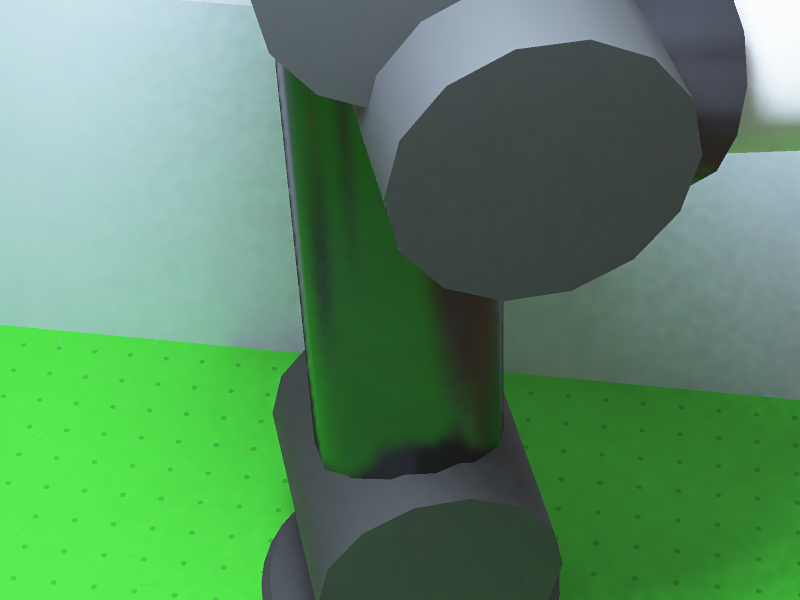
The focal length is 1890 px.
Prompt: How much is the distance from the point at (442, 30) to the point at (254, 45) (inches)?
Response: 12.1

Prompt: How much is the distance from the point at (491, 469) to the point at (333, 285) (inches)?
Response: 4.6

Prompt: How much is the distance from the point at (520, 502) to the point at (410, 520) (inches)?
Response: 1.8

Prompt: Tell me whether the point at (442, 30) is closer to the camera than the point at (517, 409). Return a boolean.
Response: True

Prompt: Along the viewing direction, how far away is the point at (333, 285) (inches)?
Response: 26.8

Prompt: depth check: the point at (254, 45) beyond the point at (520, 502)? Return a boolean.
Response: True

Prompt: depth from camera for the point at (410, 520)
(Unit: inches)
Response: 28.8

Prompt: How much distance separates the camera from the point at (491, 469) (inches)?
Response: 29.5

